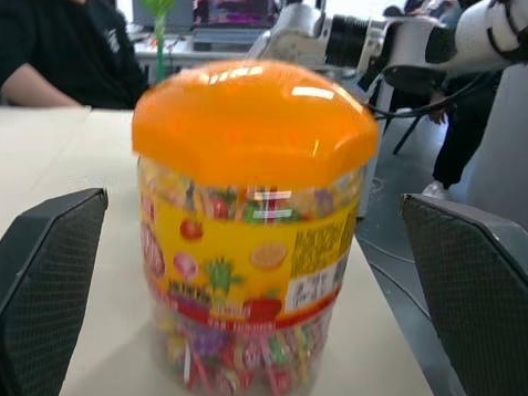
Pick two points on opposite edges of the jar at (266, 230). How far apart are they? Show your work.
True span: about 12.1 cm
Edges: (141, 230), (352, 230)
Apparent span = 352 - 141 = 211 px
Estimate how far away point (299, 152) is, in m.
0.194
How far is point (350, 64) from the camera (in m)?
0.472
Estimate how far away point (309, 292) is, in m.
0.239
